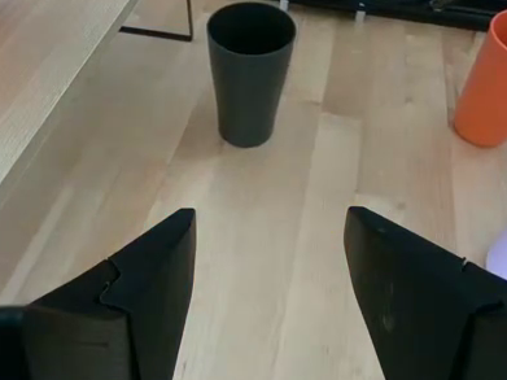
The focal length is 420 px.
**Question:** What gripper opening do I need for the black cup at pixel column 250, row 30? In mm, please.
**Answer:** 64mm

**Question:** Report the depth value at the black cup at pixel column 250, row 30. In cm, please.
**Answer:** 39.7cm

